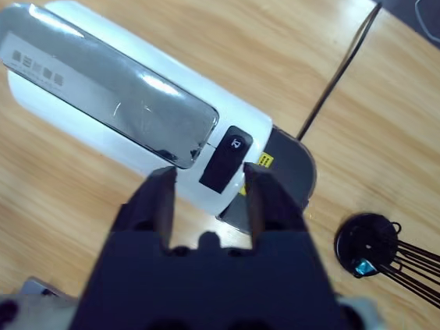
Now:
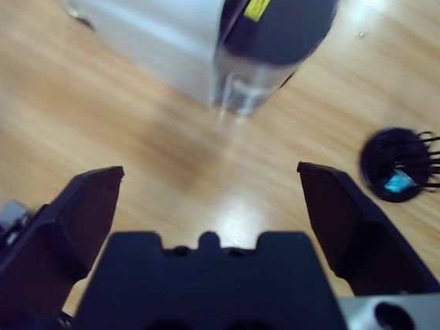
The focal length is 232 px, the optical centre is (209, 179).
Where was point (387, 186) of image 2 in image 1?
[356, 268]
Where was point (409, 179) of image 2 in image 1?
[374, 265]
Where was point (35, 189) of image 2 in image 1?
[51, 266]
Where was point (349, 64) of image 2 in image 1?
[331, 156]
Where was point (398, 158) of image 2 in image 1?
[368, 241]
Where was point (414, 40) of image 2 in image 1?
[393, 132]
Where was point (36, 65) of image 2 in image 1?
[45, 155]
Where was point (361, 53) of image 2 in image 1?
[342, 146]
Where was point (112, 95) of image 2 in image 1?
[119, 183]
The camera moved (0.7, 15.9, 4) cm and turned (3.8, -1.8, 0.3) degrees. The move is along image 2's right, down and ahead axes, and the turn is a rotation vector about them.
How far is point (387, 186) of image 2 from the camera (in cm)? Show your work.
Match in image 1: (356, 268)
Lens distortion: small
Without the rotation = (356, 268) rotated by (-3.8, 1.8, -0.3) degrees = (371, 287)
Shift in y = 287 - 186 = 101 px
Pixels from centre = 287 - 179 = 108 px
Depth = (focal length * move down - pixels from centre * move ahead) / shift = (232 * 15.9 - 108 * 4) / 101 = (3688.8 - 432) / 101 = 3256.8 / 101 = 32.2 cm
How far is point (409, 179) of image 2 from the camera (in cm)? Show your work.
Match in image 1: (374, 265)
Lens distortion: small
Without the rotation = (374, 265) rotated by (-3.8, 1.8, -0.3) degrees = (391, 284)
Shift in y = 284 - 179 = 105 px
Pixels from centre = 284 - 179 = 105 px
Depth = (focal length * move down - pixels from centre * move ahead) / shift = (232 * 15.9 - 105 * 4) / 105 = (3688.8 - 420) / 105 = 3268.8 / 105 = 31.1 cm
